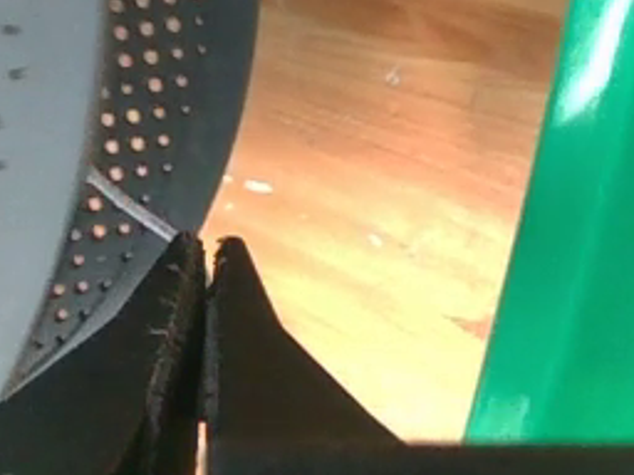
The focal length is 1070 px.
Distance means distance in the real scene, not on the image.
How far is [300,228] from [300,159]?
0.72 inches

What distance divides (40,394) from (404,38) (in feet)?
0.533

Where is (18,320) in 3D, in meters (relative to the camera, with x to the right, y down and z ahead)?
(-0.033, 0.009, 0.118)

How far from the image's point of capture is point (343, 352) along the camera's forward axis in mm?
275

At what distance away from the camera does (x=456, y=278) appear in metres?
0.245

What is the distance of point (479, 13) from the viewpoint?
0.221 metres

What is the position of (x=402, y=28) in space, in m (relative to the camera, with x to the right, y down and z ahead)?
(0.019, -0.047, 0.234)

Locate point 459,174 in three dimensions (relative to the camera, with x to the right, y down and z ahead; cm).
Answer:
(3.1, -1.4, 23.6)

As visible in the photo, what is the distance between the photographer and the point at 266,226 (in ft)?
0.919

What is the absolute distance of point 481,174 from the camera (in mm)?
233

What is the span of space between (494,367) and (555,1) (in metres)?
0.092

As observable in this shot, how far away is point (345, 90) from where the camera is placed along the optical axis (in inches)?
9.84

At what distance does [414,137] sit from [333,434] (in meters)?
0.163

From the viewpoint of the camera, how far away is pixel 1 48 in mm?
110

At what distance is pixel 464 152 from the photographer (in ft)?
0.767

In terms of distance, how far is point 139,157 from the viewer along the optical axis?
171 millimetres
